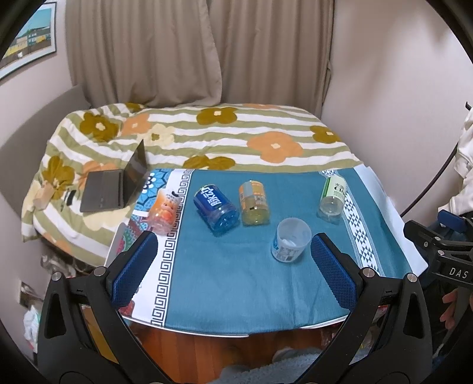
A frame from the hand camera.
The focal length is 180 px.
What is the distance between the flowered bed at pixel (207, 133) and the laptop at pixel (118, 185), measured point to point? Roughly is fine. 0.56m
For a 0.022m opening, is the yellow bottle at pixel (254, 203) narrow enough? No
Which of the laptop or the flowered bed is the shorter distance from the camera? The laptop
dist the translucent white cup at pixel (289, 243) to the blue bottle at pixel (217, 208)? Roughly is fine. 0.15m
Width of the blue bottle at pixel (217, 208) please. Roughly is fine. 0.07m
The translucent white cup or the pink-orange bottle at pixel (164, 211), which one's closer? The translucent white cup
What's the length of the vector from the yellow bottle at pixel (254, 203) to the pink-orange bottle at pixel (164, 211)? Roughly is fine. 0.18m
